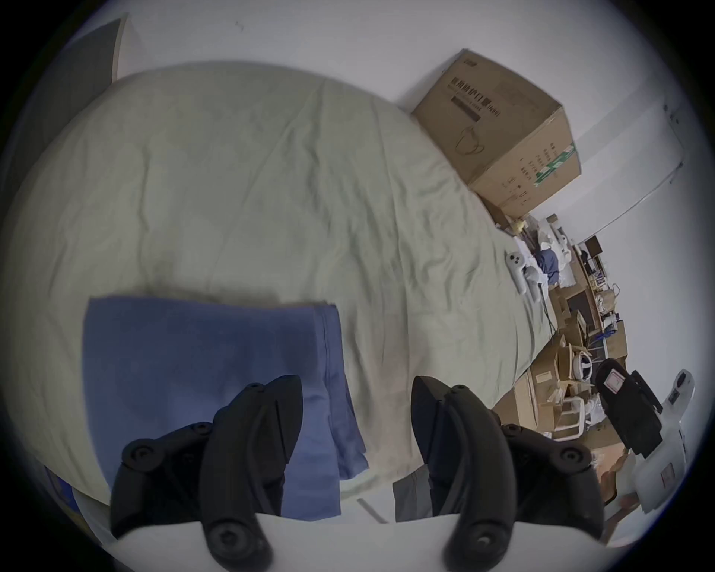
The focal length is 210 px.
From where the picture was taken, the point at x=486, y=193 is about 67.7 centimetres away.
The estimated distance from the point at x=543, y=273 to the point at x=486, y=193 is 44.7 centimetres.
Between the point at x=228, y=199 and the point at x=251, y=355, the greater distance from the camera belongs to the point at x=228, y=199.
From the lens, the point at x=453, y=371 is about 26.2 centimetres away.
Ranking the point at x=358, y=454 and the point at x=412, y=114 by depth, the farther comes out as the point at x=412, y=114.
